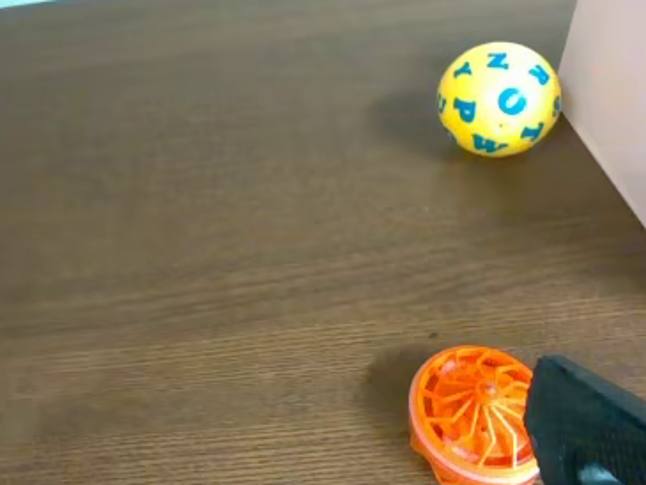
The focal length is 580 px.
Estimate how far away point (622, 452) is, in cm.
7.2
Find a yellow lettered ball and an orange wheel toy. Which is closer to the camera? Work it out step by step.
Yellow lettered ball: pixel (499, 89), depth ≈ 30.2 cm
Orange wheel toy: pixel (473, 381), depth ≈ 22.0 cm
Compare the depths: 22.0 < 30.2
Answer: orange wheel toy
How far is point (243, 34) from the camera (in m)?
0.498
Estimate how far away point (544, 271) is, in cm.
28.4
